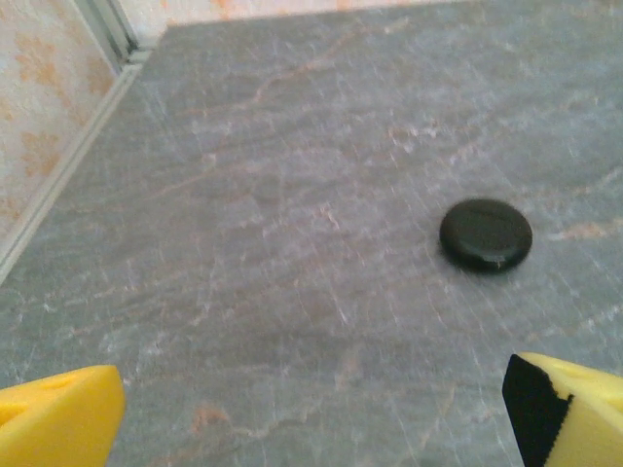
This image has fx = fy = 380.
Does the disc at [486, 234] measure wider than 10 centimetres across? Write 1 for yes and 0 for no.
0
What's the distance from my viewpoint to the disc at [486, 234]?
around 8.3 inches
